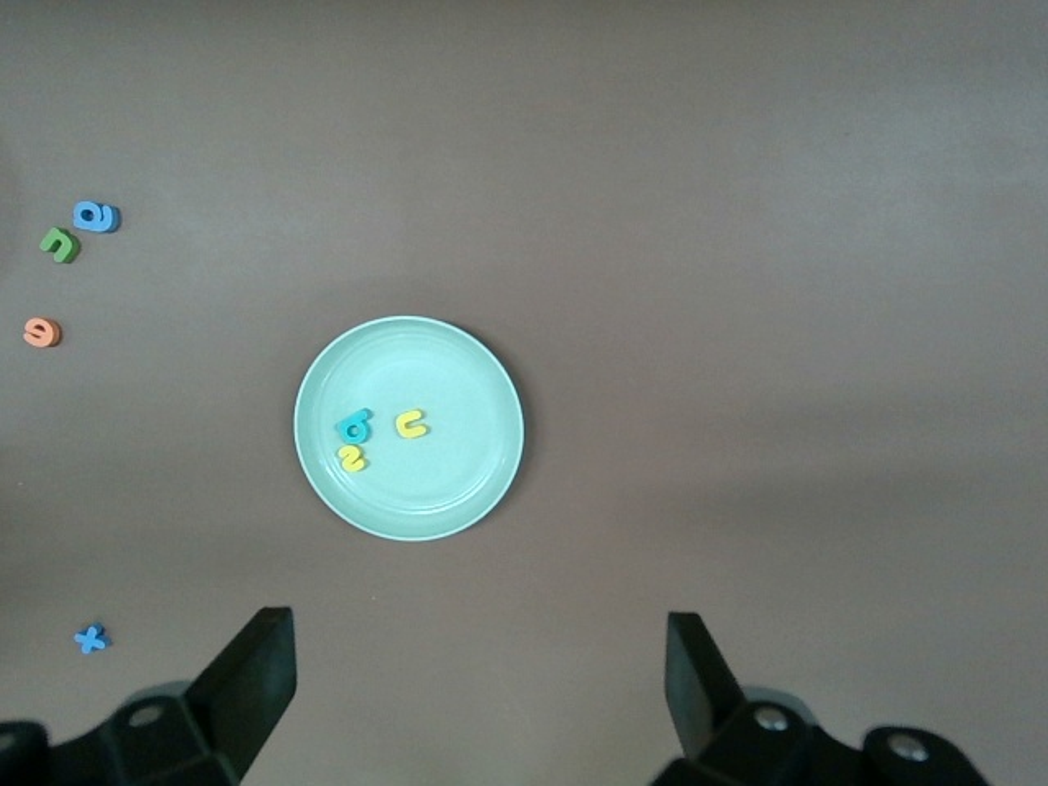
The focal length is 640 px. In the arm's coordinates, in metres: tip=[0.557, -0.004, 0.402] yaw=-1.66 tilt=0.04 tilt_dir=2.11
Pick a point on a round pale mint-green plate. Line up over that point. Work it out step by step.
Round pale mint-green plate: pixel (423, 487)
Going straight down, the gripper lands at: (525, 400)
Error right in the picture ≈ -0.093 m
Error up in the picture ≈ -0.079 m
Picture right, in the arm's axes = (cos(yaw), sin(yaw)) = (cos(-1.66), sin(-1.66)) = (-0.089, -0.996)
Picture up, in the arm's axes = (-sin(yaw), cos(yaw)) = (0.996, -0.089)
Move = error right × picture right + error up × picture up = -0.093 × (-0.089, -0.996) + (-0.079) × (0.996, -0.089) = (-0.070, 0.100) m
New position = tip + move = (0.557, -0.004) + (-0.070, 0.100) = (0.487, 0.096) m
Distance to move = √((-0.070)² + 0.100²) = 0.122 m
Lined up before moving (within 0.02 m)? 0.122 ≥ 0.02, so no
